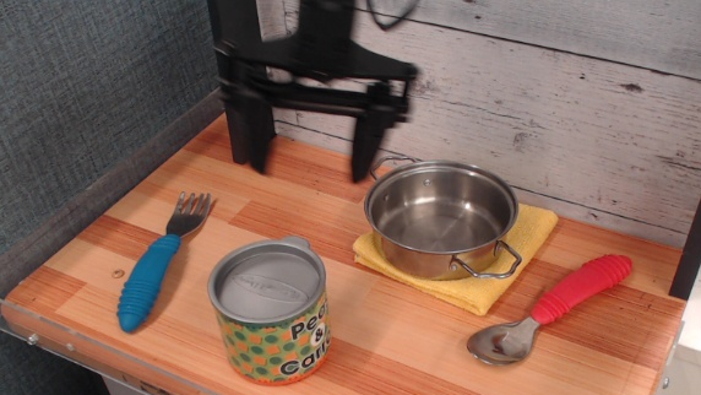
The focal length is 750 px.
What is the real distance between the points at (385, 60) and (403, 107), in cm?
2.6
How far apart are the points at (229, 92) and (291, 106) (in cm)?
3.2
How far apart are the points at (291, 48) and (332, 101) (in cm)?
3.8
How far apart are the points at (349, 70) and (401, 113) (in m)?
0.04
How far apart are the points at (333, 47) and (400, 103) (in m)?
0.05
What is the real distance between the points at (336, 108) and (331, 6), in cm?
5.8
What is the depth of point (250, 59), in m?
0.37
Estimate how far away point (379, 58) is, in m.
0.39
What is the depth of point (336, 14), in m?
0.35
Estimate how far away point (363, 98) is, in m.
0.40
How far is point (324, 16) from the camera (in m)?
0.35
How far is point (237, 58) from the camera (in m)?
0.37
